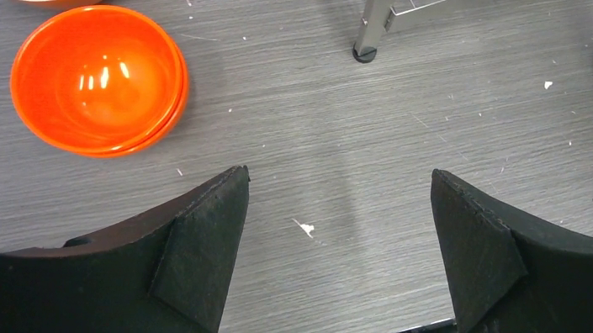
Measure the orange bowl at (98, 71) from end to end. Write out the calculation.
Real size: about 10.8 cm
Edges: (97, 6), (97, 152)
Size in pixels = 152 - 6 = 146 px
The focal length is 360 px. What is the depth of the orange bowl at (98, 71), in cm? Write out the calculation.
Depth = focal length * real size / size in pixels = 360 * 10.8 / 146 = 26.6 cm
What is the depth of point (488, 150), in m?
0.346
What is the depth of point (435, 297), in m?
0.312
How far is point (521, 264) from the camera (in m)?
0.074
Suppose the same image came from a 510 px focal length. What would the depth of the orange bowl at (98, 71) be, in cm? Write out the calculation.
Depth = focal length * real size / size in pixels = 510 * 10.8 / 146 = 37.7 cm
